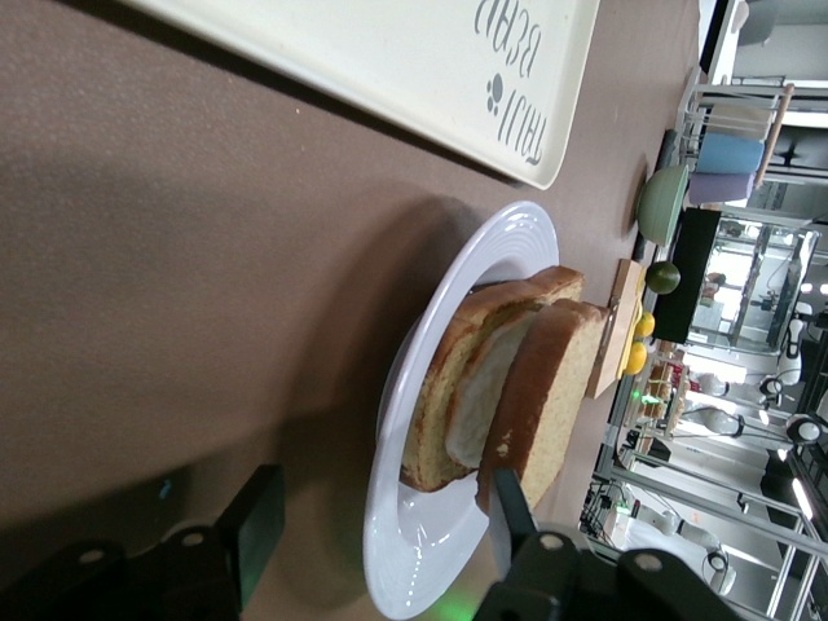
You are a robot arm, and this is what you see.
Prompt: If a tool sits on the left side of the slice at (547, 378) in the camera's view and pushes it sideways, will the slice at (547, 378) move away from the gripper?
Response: Yes.

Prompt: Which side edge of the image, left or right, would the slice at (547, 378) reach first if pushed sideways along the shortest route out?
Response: Right.

